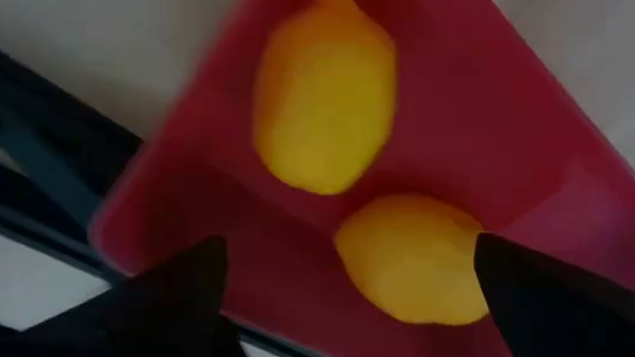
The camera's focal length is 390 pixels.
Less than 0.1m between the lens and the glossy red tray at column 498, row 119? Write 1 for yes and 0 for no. 0
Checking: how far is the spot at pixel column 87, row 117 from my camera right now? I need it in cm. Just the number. 16.1
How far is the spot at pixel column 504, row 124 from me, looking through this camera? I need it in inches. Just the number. 6.8
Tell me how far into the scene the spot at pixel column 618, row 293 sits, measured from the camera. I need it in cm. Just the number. 6.9
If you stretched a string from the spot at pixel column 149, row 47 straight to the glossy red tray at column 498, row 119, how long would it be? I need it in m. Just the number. 0.149
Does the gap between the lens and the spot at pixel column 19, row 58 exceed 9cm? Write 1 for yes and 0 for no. 1
